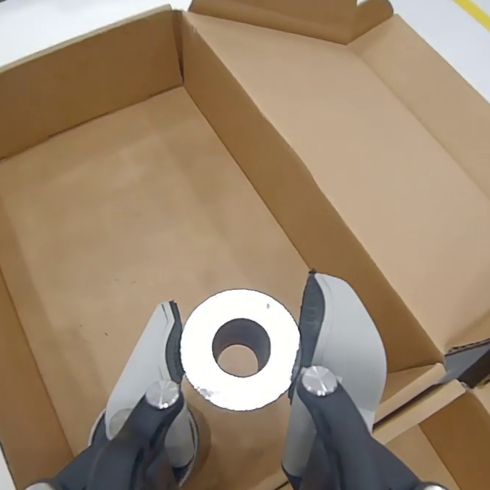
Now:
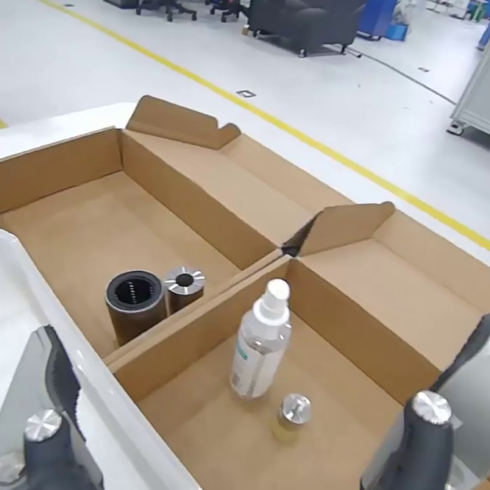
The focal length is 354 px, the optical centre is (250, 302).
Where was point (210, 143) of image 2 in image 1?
[335, 32]
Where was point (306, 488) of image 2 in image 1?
out of view
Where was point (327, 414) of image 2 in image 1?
out of view
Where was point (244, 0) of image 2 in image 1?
out of view
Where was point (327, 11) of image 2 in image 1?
out of view
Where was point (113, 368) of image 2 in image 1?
out of view
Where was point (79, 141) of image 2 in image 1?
[105, 37]
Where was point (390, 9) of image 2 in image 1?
out of view
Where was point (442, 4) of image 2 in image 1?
out of view
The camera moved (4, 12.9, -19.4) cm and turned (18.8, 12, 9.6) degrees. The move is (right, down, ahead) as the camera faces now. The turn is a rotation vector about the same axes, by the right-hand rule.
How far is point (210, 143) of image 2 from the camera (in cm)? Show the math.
In image 1: (335, 32)
Lens distortion: too large to triangulate
Depth ≈ 61.3 cm
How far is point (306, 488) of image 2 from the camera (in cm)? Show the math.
In image 1: out of view, so can't triangulate
Depth ≈ 28.6 cm
